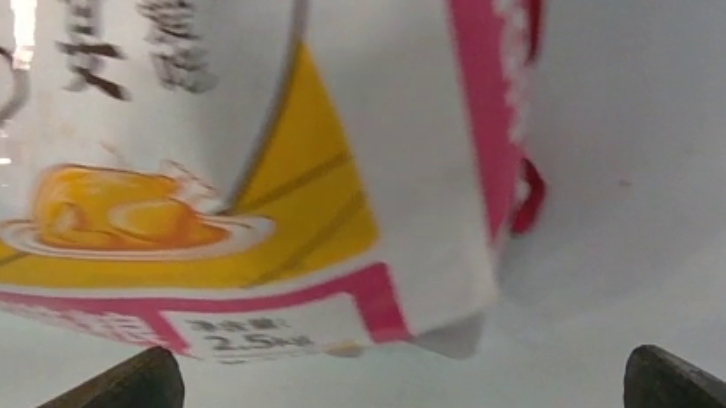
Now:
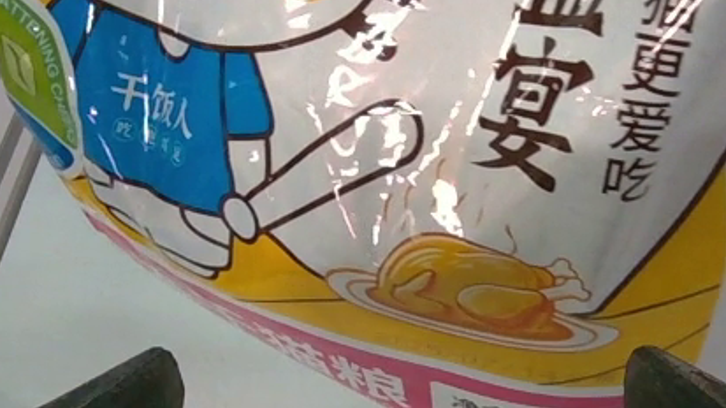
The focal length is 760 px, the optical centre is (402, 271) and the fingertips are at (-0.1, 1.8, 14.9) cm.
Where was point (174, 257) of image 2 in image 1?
out of view
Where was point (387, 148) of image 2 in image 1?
out of view
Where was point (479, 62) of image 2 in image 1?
out of view
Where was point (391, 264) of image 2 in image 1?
[38, 207]
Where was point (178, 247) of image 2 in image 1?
out of view
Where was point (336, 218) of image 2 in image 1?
out of view
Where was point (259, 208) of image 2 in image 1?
out of view
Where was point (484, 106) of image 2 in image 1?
[54, 31]
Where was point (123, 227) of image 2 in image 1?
out of view
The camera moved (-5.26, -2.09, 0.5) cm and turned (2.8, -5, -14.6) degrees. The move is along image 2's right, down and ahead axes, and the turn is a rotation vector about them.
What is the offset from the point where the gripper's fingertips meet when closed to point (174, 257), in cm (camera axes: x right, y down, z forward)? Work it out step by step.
Match in image 1: out of view, so can't triangulate
Depth ≈ 19.8 cm
Right of the camera = (x - centre x) * depth / focal length = (174 - 402) * 19.8 / 760 = -5.9 cm
Down from the camera = (y - centre y) * depth / focal length = (257 - 271) * 19.8 / 760 = -0.4 cm
Offset = (right, down, depth) - fingertips = (-5.9, -0.4, 19.8) - (-0.1, 1.8, 14.9) = (-5.8, -2.2, 4.9) cm
Would the fingertips close on that exact spot? no
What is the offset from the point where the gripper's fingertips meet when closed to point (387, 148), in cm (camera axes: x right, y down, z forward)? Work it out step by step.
Match in image 1: out of view, so can't triangulate
Depth ≈ 14.9 cm
Right of the camera = (x - centre x) * depth / focal length = (387 - 402) * 14.9 / 760 = -0.3 cm
Down from the camera = (y - centre y) * depth / focal length = (148 - 271) * 14.9 / 760 = -2.4 cm
Offset = (right, down, depth) - fingertips = (-0.3, -2.4, 14.9) - (-0.1, 1.8, 14.9) = (-0.2, -4.2, 0.0) cm
Would the fingertips close on that exact spot? no
